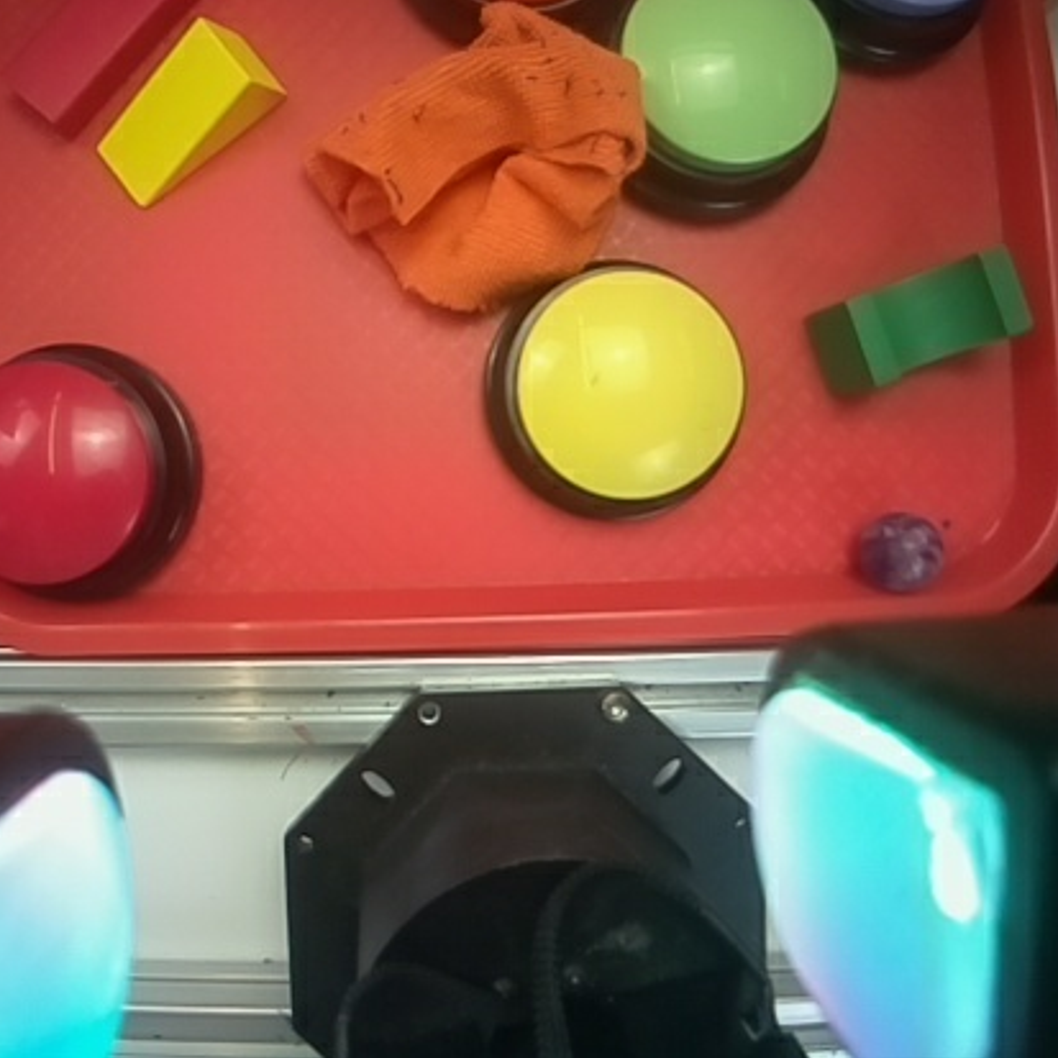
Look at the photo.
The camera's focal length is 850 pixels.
Prompt: With the gripper opened to 6.2 cm, will the green arched block at (923, 324) fit between the fingers?
A) No
B) Yes
Response: B) Yes

Prompt: Looking at the crumpled orange knitted cloth rag, how wide is it?
A) 4.6 cm
B) 20.6 cm
C) 9.7 cm
Response: C) 9.7 cm

Prompt: Give me the direct distance from the red plastic tray at (311, 526) to the green arched block at (923, 324).
A) 22.0 cm
B) 10.3 cm
Response: A) 22.0 cm

Prompt: i need the depth for the red plastic tray
A) 129.6 cm
B) 13.6 cm
C) 28.8 cm
D) 61.1 cm
Response: C) 28.8 cm

Prompt: width of the yellow domed button at (623, 380)?
A) 8.1 cm
B) 1.4 cm
C) 2.5 cm
D) 4.5 cm
Response: A) 8.1 cm

